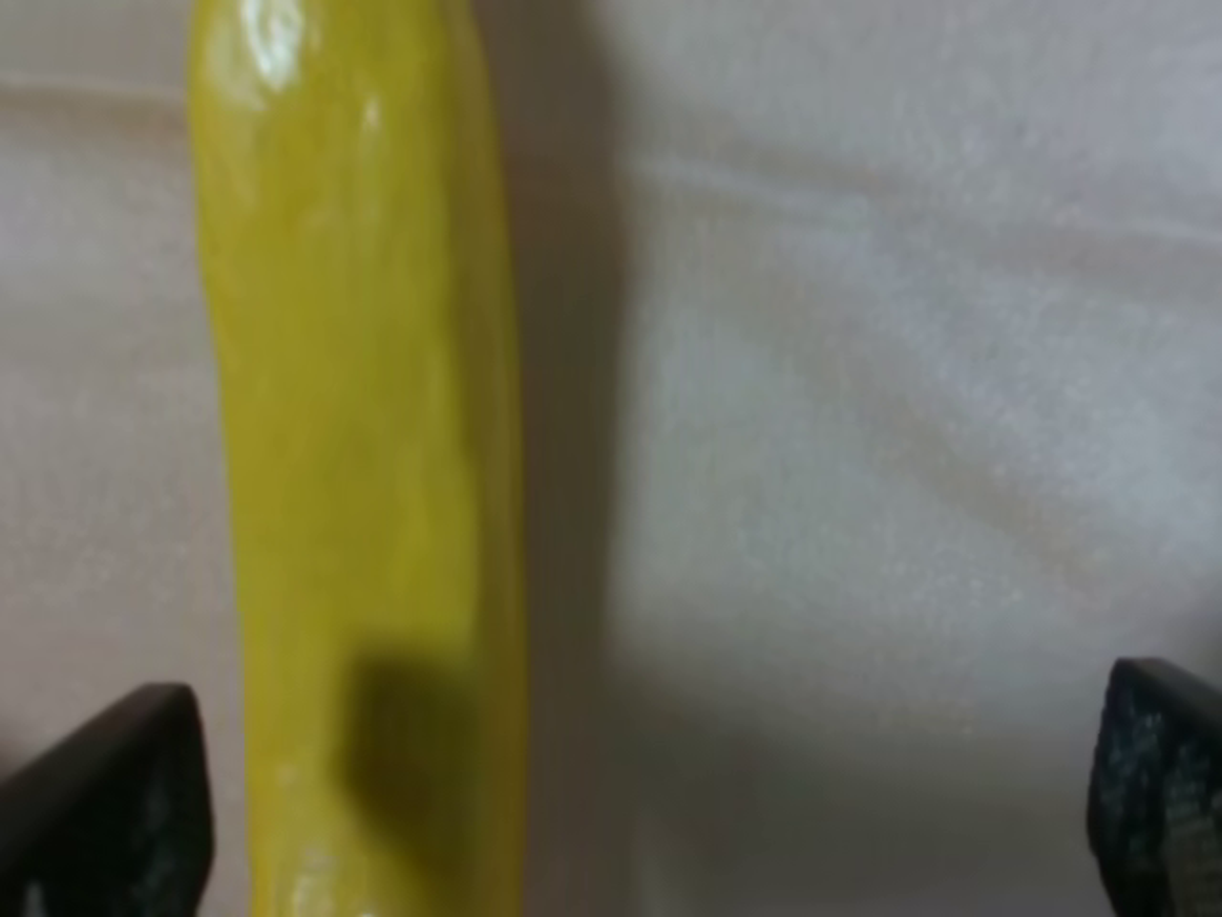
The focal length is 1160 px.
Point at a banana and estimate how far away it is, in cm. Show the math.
Position in the image: (361, 480)
Edges: (226, 469), (523, 445)
Size in the image = √((523 − 226)² + (469 − 445)²) = 298 px
Real size ≈ 3.3 cm
Depth = focal length × real size / size in the image = 1160 × 3.3 / 298 = 12.8 cm
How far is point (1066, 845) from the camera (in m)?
0.182
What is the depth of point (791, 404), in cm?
17.0
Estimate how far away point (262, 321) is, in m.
0.124
